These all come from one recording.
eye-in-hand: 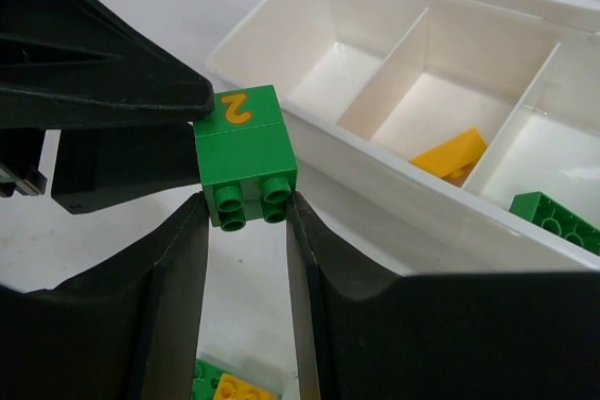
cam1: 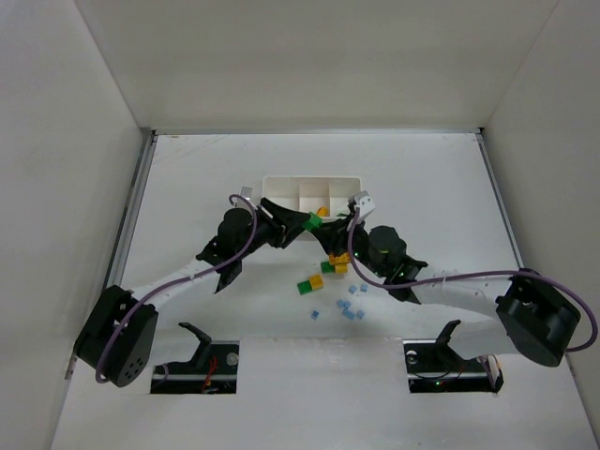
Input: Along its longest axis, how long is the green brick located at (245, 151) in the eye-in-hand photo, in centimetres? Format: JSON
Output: {"estimate_cm": 4.6}
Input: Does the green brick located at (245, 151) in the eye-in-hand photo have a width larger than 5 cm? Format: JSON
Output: {"estimate": false}
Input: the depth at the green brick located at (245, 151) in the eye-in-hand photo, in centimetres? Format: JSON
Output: {"estimate_cm": 13.8}
